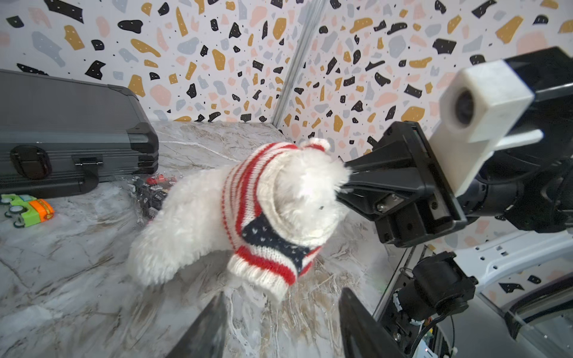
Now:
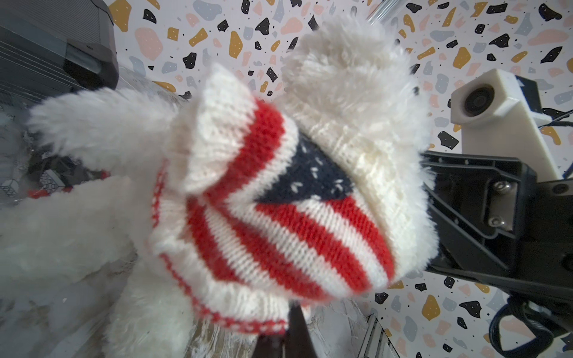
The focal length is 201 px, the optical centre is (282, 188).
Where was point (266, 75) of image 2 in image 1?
[253, 68]
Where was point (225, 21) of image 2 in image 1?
[204, 46]
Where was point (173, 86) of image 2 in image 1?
[188, 116]
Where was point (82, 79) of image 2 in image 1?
[141, 148]
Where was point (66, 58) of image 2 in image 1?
[130, 142]
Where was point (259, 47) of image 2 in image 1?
[238, 50]
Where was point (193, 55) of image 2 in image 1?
[192, 85]
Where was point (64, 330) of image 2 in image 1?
[189, 281]
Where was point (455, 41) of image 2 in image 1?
out of view
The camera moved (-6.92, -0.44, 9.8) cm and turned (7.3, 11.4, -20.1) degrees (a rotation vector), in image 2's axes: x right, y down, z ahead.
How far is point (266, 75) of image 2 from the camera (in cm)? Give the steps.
Same point in image 1: (253, 68)
Lens distortion: small, but non-square pixels can throw off triangulation
Depth ≈ 67.3 cm
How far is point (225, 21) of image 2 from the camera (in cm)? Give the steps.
Same point in image 1: (204, 46)
Lens distortion: small, but non-square pixels can throw off triangulation
Depth ≈ 50.2 cm
